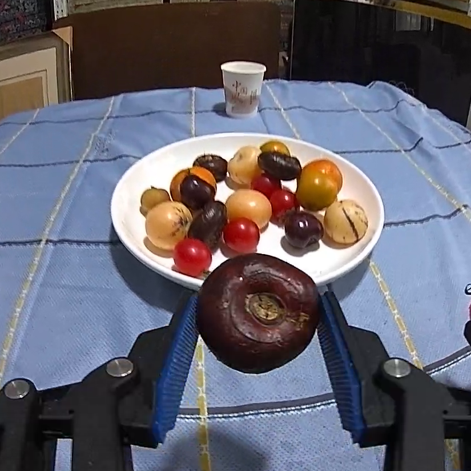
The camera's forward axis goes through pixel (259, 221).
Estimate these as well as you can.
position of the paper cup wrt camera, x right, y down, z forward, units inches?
(-0.9, -8.6, 20.3)

